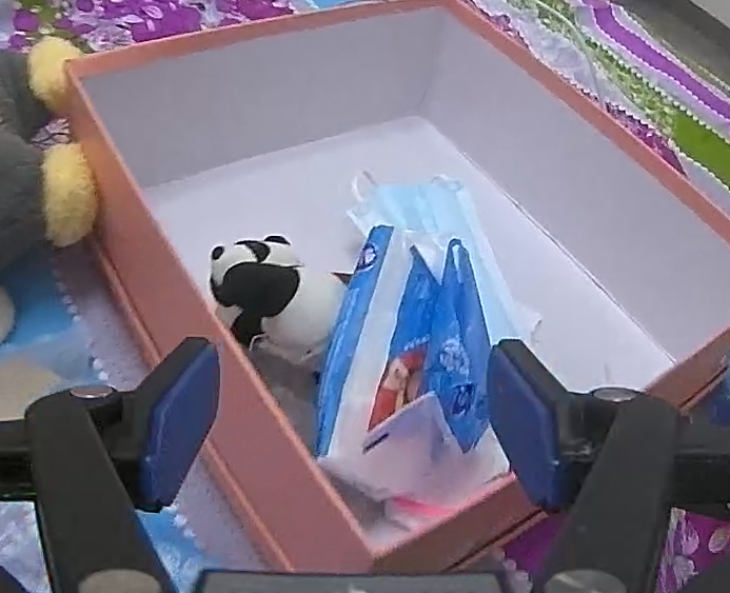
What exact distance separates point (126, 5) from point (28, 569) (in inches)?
20.15

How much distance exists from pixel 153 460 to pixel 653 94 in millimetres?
781

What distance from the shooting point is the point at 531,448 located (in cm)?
11.6

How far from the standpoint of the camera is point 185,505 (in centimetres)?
39.5

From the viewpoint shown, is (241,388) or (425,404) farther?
(425,404)

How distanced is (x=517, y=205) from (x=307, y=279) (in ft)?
0.82

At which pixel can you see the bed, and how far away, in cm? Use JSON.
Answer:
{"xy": [564, 11], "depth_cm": 83.5}

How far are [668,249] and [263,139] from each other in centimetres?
30.0

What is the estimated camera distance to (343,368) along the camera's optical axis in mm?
376

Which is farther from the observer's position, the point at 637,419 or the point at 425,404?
the point at 425,404

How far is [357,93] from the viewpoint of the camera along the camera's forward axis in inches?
23.49

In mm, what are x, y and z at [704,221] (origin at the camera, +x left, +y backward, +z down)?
(-211, -458, -41)

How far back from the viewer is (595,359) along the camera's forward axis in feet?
1.68

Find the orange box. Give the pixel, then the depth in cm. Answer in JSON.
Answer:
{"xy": [725, 249], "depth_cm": 45.1}

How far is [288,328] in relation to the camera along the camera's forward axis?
403 millimetres

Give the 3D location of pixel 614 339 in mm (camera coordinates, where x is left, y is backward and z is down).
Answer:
(-171, -525, 33)

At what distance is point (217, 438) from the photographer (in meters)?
0.38

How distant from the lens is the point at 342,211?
56.5cm

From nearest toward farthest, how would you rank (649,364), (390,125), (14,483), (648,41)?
(14,483) < (649,364) < (390,125) < (648,41)
